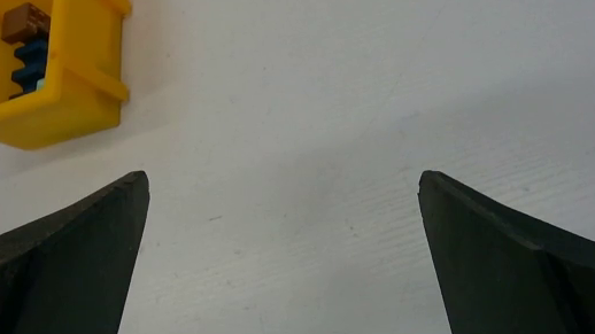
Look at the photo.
(1) Quick one, camera's view: which side of the brown block at x=23, y=23 is closer to the gripper, right or left?
Options: right | left
Solution: right
(2) Should someone behind the camera, looking the same way, grab the yellow plastic bin at x=82, y=94 with their right or left hand if they want to reach across their body?
Options: left | right
Solution: right
(3) In the camera's view, shifting the gripper which way, left or right, would widen the sideways gap to the brown block at x=23, y=23?
Options: left | right
Solution: right
